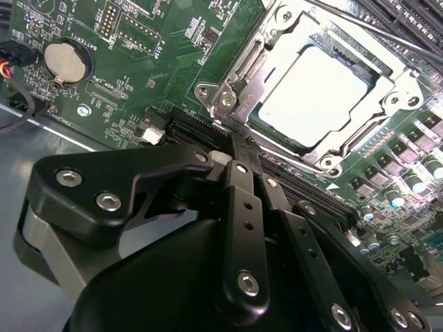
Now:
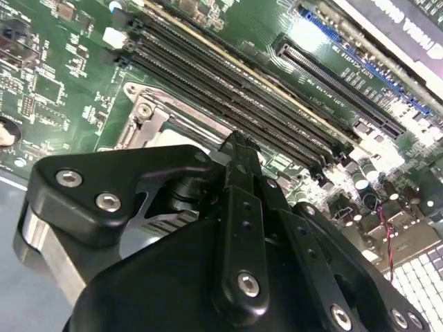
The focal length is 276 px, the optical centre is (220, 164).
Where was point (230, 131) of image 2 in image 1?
[390, 53]
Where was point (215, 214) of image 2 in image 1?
on the gripper
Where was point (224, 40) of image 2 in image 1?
out of view
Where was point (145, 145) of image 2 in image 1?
[270, 75]
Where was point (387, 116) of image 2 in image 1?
out of view
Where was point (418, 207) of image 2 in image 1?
out of view
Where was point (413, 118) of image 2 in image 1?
out of view
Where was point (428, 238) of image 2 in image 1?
out of view
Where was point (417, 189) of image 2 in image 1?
out of view
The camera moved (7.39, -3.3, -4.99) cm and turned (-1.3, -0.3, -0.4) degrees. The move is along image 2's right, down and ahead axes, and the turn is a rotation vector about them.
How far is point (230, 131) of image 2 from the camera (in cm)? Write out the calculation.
In image 1: (390, 53)
Lens distortion: small
With the camera's turn undone = (390, 53) rotated by (1.3, 0.3, 0.4) degrees = (394, 46)
Parallax in x = 394 - 230 = 164 px
Pixels from centre = 394 - 220 = 174 px
Depth = (focal length * move right - pixels from centre * move ahead) / parallax = (276 * 7.39 - 174 * (-4.99)) / 164 = (2039.64 - (-868.26)) / 164 = 2907.9 / 164 = 17.7 cm
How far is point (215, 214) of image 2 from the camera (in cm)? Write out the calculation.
In image 1: it moves with the camera, so can't triangulate
Estimated depth ≈ 9.5 cm
